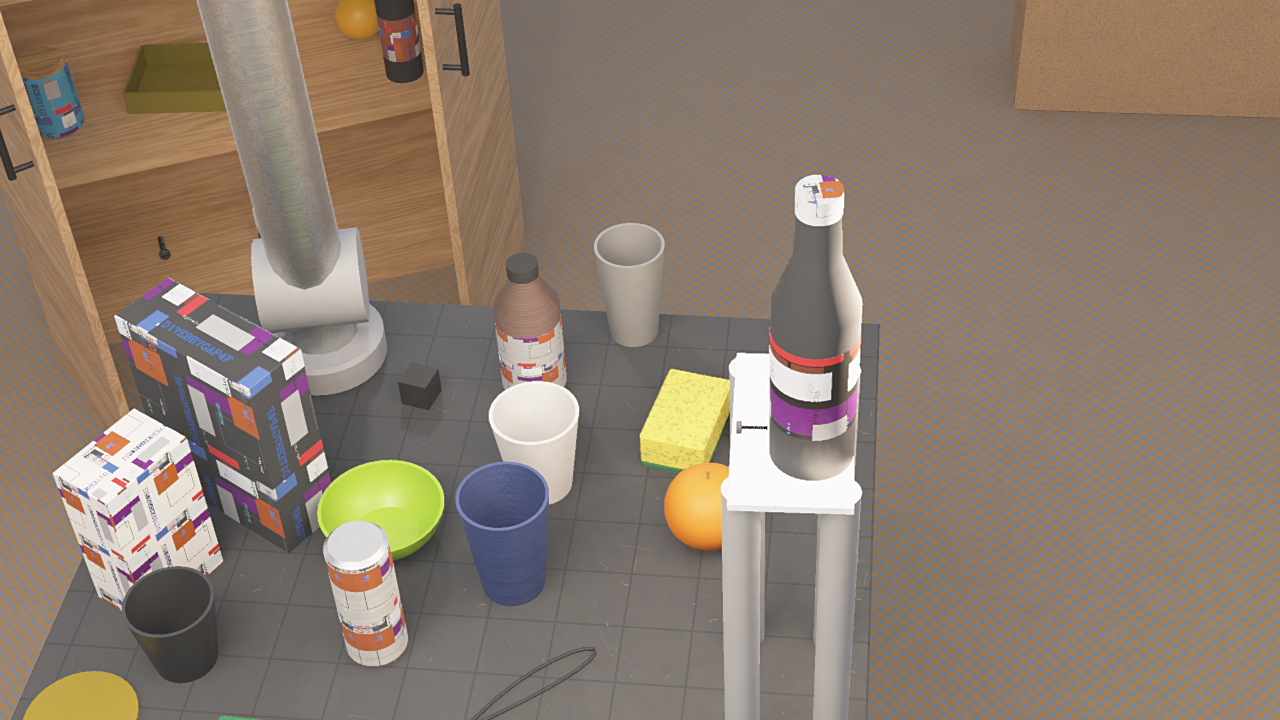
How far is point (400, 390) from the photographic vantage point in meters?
1.789

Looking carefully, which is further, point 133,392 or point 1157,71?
point 1157,71

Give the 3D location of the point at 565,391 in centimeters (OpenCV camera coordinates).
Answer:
(-6.8, 2.9, 167.1)

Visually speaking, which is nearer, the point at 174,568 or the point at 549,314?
the point at 174,568

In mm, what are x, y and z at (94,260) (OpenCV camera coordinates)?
(-924, -169, 3112)

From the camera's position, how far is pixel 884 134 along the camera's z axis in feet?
10.849

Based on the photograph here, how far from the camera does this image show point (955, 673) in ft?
7.957

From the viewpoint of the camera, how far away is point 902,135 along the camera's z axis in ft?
10.834

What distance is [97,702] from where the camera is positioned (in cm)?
154.5

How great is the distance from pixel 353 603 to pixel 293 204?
1.243 feet

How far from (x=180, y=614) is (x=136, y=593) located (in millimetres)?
52

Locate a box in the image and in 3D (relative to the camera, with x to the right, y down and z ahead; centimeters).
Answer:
(231,408), at (-34.8, 4.1, 156.2)

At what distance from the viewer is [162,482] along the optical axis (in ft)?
5.076

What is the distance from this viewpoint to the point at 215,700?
1547 millimetres

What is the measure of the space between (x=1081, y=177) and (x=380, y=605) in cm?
201.2

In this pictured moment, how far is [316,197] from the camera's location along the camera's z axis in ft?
5.463

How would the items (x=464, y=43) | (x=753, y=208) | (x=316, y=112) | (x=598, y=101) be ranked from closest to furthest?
(x=464, y=43) < (x=316, y=112) < (x=753, y=208) < (x=598, y=101)

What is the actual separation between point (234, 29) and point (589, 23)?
7.144 ft
